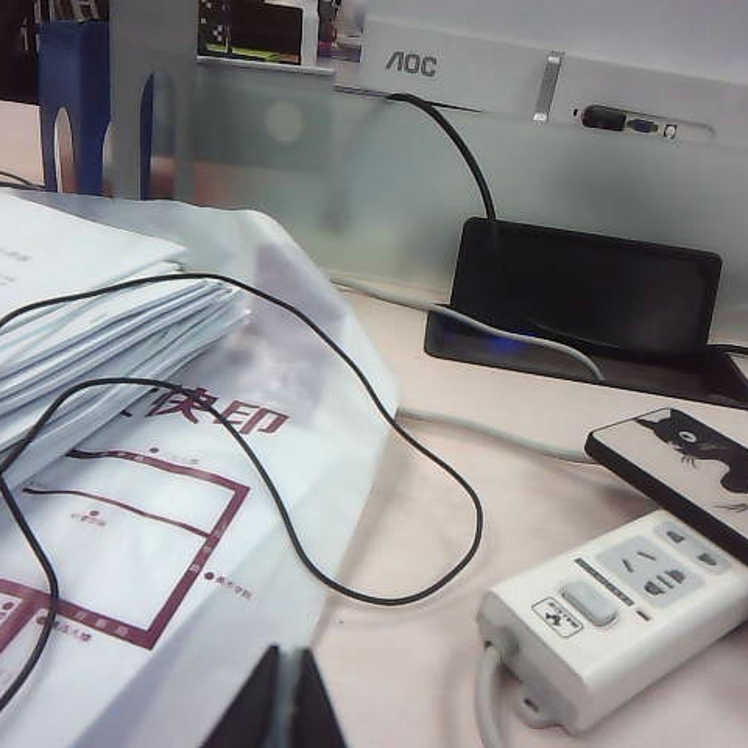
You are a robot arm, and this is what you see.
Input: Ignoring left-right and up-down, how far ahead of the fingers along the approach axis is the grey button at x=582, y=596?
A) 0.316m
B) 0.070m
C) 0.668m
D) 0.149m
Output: D)
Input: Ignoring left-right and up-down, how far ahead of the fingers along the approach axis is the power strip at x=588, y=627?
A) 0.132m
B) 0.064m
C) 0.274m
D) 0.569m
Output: A)
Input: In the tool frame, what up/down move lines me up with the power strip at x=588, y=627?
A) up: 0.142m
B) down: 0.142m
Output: B)
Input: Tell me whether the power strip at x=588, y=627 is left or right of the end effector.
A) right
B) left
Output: A)
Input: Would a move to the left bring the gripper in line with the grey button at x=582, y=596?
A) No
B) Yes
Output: A)
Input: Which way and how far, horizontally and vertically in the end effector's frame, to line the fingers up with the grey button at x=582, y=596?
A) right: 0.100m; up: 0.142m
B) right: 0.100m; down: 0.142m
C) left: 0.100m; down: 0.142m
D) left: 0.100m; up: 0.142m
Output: B)
